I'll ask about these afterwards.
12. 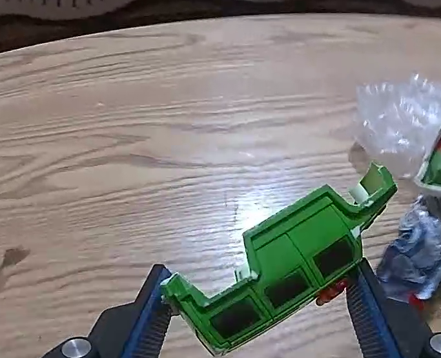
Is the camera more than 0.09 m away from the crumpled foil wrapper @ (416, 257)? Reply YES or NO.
YES.

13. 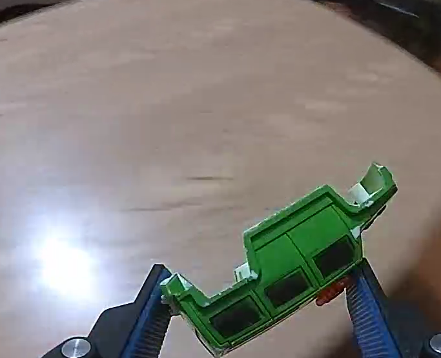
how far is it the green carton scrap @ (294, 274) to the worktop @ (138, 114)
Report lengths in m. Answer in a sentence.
The distance separating the green carton scrap @ (294, 274) and the worktop @ (138, 114) is roughly 0.265 m.

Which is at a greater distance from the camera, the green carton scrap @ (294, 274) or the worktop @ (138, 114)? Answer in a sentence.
For the green carton scrap @ (294, 274) versus the worktop @ (138, 114), the deeper object is the worktop.

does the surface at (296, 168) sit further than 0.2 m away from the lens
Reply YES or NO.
YES.

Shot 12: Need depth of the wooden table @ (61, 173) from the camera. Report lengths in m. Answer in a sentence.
The wooden table @ (61, 173) is at a depth of 0.269 m.

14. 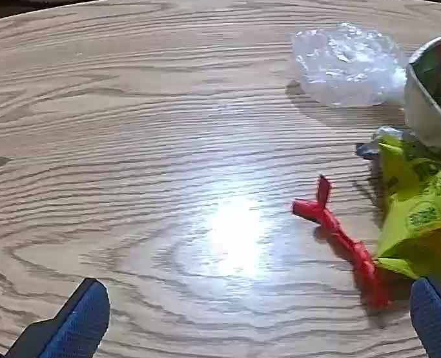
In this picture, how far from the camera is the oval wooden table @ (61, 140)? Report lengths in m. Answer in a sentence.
The image puts the oval wooden table @ (61, 140) at a depth of 0.274 m.

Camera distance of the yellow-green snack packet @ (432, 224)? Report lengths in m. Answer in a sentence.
The yellow-green snack packet @ (432, 224) has a depth from the camera of 0.176 m.

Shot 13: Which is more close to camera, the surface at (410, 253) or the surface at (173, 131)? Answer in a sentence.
Between the surface at (410, 253) and the surface at (173, 131), the one that comes first in depth is the surface at (410, 253).

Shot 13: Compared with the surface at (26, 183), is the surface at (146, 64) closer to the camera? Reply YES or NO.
NO.

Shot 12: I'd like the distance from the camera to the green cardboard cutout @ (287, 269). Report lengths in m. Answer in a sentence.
The green cardboard cutout @ (287, 269) sits 0.097 m from the camera.

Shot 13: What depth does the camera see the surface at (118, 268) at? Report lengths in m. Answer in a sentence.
The distance between the camera and the surface at (118, 268) comes out to 0.234 m.

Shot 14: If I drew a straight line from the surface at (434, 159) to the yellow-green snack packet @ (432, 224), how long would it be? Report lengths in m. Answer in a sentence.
Measured in 3D, the distance from the surface at (434, 159) to the yellow-green snack packet @ (432, 224) is 0.042 m.

